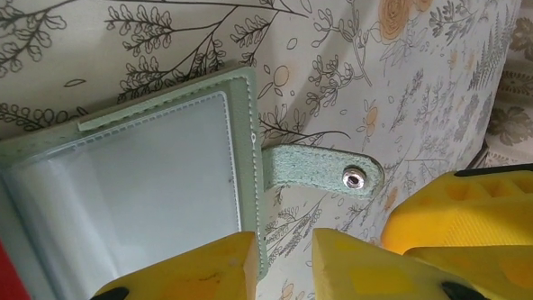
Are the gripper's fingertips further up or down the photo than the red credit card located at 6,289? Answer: up
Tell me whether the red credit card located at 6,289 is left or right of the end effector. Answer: left
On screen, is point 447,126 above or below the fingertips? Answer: above
